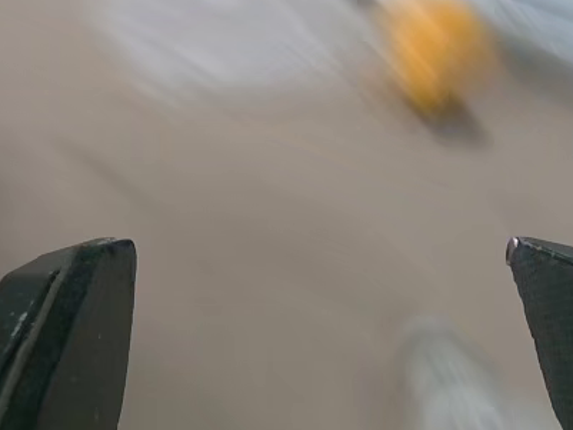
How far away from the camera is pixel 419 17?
42.4 centimetres

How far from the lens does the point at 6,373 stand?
0.058 metres

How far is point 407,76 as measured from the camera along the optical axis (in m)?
0.436

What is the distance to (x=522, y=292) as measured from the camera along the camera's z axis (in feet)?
0.333

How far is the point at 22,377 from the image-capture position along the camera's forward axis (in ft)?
0.191

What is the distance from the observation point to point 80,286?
0.072m

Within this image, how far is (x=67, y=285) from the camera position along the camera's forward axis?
0.071 meters

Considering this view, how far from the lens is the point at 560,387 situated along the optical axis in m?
0.088

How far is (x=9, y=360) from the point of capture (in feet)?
0.194
